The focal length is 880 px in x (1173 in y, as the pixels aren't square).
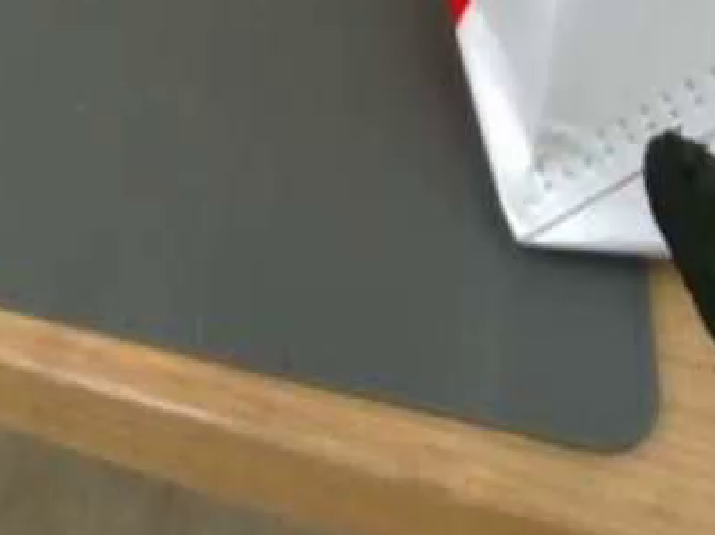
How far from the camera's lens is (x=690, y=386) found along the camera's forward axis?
0.221 meters

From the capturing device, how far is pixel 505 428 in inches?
8.34

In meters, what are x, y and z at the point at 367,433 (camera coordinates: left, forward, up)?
(-0.001, 0.209, -0.028)

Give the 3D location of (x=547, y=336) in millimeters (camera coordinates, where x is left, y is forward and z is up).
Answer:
(-45, 225, -12)

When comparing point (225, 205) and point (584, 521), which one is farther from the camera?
point (225, 205)

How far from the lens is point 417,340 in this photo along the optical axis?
22.5 centimetres

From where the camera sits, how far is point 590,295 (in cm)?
23.2

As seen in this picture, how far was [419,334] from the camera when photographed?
225mm

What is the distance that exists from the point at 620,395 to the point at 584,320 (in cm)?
1.7

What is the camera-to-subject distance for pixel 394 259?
0.782 ft

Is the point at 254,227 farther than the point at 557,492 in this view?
Yes

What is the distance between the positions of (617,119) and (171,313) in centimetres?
11.5

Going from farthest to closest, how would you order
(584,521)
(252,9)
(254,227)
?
(252,9) → (254,227) → (584,521)

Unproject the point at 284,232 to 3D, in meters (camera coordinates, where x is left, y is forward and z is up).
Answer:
(0.021, 0.244, 0.008)

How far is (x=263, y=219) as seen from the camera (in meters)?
0.246

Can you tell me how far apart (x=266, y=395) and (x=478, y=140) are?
91 millimetres

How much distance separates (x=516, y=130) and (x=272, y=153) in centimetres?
7.2

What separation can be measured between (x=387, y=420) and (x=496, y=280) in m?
0.044

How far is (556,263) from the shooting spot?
0.776 ft

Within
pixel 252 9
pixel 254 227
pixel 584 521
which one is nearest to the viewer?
pixel 584 521

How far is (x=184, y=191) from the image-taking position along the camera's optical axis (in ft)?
0.822

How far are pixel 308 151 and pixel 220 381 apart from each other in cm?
6.9
